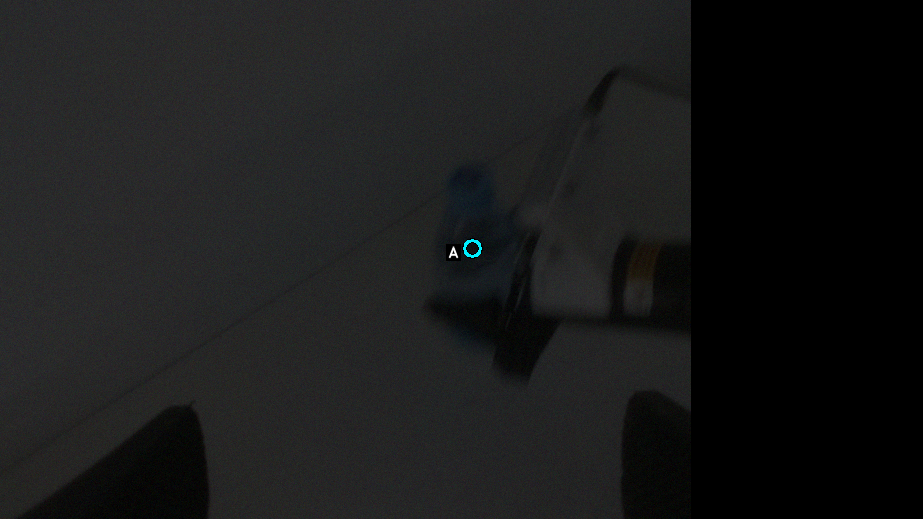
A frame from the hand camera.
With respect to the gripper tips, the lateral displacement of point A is 4 centimetres to the right.
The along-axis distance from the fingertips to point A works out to 29 centimetres.
